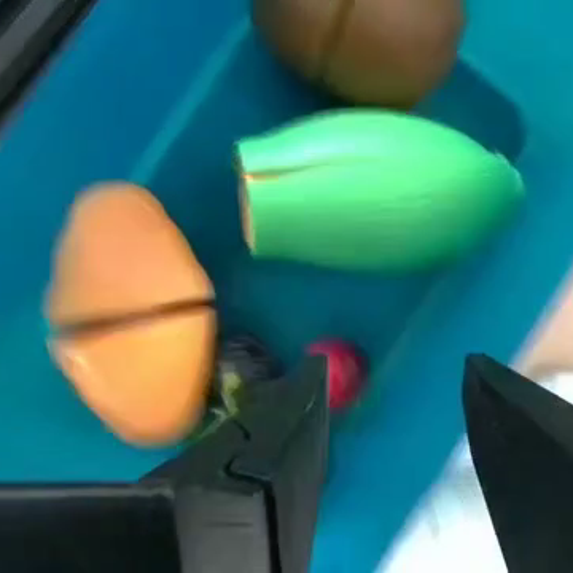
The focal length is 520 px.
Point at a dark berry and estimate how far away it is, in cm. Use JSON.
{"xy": [236, 366], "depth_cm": 16.2}
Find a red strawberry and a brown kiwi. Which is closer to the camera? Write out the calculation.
Red strawberry: at (343, 370), depth ≈ 17.2 cm
Brown kiwi: at (355, 38), depth ≈ 14.1 cm
Compare the depths: 14.1 < 17.2
Closer: brown kiwi
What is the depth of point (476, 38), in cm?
17.4
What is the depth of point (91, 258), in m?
0.139
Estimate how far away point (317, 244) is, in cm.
14.8
